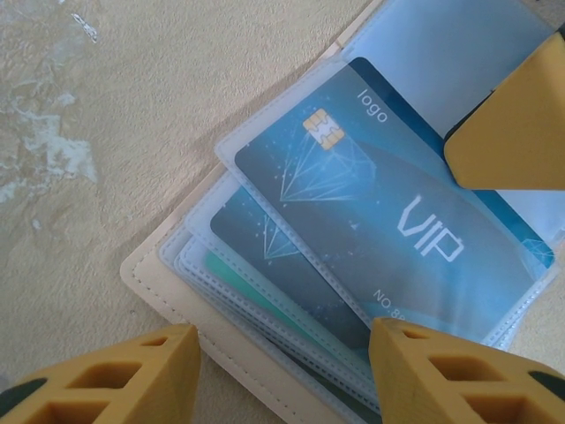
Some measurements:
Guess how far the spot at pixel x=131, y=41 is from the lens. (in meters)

0.113 metres

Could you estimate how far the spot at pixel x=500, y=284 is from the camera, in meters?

0.102 metres

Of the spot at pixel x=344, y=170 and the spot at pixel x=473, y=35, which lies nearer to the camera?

the spot at pixel x=344, y=170

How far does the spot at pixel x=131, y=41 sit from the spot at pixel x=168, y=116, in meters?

0.029 metres

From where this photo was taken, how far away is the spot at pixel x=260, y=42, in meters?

0.118 metres

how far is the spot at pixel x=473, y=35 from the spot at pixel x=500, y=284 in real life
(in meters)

0.087 metres

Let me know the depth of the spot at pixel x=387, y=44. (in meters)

0.118 metres

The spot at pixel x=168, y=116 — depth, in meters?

0.110 metres

